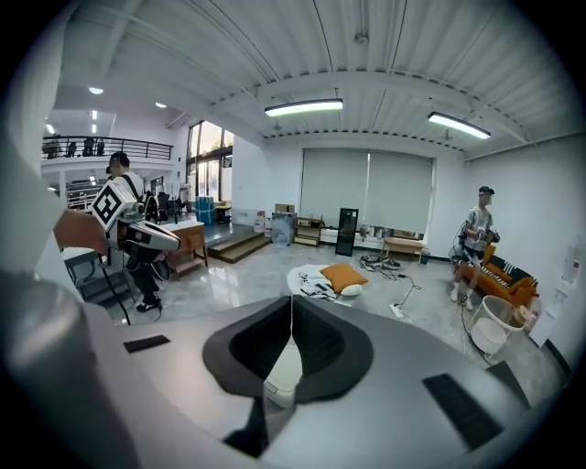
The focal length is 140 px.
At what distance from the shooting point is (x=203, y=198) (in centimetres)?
376.4

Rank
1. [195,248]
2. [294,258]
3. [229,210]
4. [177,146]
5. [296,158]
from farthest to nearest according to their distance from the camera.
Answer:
[177,146], [229,210], [296,158], [294,258], [195,248]

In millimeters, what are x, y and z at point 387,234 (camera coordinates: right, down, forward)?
(2429, 73, 3193)

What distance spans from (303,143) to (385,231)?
3.171m

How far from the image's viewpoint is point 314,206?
3783 millimetres

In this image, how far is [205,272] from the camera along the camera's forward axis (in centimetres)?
197.2

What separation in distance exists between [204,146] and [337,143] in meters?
5.764

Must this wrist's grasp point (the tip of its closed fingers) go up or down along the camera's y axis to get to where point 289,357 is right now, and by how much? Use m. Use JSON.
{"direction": "down", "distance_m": 0.618}

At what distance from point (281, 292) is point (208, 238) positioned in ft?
7.002

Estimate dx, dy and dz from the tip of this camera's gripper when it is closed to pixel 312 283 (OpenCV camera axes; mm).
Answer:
(219, 522, 1386)

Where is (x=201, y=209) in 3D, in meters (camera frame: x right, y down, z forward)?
(-2.840, -0.707, 3.820)

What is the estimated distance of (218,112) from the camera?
1827 millimetres

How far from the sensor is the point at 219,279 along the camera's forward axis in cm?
184.4

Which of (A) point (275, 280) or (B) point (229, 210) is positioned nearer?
(A) point (275, 280)

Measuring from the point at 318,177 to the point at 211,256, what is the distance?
10.601 ft

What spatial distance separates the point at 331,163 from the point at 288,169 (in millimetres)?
1187

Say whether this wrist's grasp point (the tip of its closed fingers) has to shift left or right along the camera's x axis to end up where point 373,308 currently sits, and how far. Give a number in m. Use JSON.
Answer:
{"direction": "right", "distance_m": 0.966}

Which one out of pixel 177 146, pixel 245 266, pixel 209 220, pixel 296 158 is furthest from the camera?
pixel 177 146

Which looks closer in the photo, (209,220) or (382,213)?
(382,213)

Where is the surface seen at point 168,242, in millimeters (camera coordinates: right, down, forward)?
(-237, 19, 211)

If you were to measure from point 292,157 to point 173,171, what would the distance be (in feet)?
22.612

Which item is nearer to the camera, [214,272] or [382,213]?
[214,272]

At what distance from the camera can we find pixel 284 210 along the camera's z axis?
3.799 meters

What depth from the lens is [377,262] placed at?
7.986 ft

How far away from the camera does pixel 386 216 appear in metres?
3.155

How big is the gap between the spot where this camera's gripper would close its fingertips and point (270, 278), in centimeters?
203.2

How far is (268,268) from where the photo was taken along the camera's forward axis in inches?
90.85
